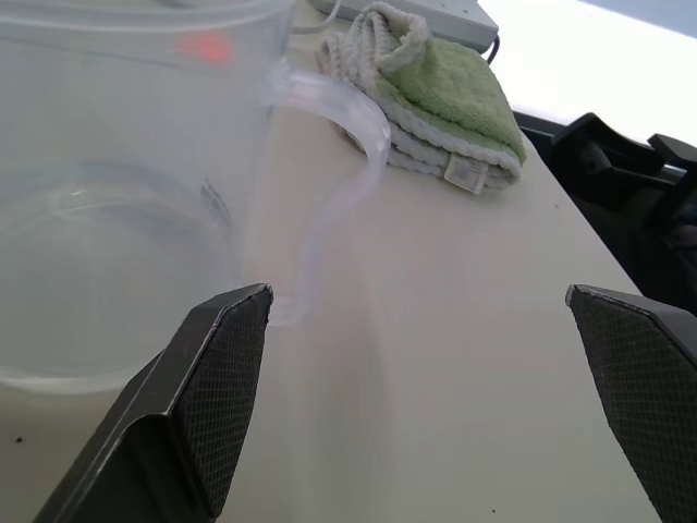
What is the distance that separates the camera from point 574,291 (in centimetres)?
9.6

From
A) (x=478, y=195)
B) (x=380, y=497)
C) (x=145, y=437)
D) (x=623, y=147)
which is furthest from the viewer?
(x=623, y=147)

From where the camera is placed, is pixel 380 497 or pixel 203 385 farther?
pixel 380 497

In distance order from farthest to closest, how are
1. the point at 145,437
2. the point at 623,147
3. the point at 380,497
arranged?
the point at 623,147 > the point at 380,497 > the point at 145,437

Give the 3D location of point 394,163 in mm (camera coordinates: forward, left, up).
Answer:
(258, -28, 57)

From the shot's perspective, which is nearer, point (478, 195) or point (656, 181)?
point (478, 195)

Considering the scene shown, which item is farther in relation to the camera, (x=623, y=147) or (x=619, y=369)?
(x=623, y=147)

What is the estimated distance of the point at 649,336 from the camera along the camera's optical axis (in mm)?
70

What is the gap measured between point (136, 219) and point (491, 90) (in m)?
0.246

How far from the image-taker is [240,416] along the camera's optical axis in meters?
0.076

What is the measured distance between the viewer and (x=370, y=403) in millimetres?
151

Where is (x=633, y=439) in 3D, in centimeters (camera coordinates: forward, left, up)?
(7.6, -5.0, -3.2)

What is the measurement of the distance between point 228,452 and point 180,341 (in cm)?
2.0

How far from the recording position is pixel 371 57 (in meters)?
0.259

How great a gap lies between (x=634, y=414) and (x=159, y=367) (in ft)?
0.257

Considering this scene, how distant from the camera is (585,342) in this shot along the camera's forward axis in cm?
9.3

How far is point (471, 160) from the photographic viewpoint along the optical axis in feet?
0.881

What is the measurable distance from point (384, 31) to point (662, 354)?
0.849 ft

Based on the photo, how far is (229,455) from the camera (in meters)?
0.070

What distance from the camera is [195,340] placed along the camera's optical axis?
0.066m

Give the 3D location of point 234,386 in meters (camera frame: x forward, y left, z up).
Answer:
(0.073, 0.019, -0.022)

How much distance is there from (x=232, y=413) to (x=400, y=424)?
9.2 cm

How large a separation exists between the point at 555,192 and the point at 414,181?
0.409 feet
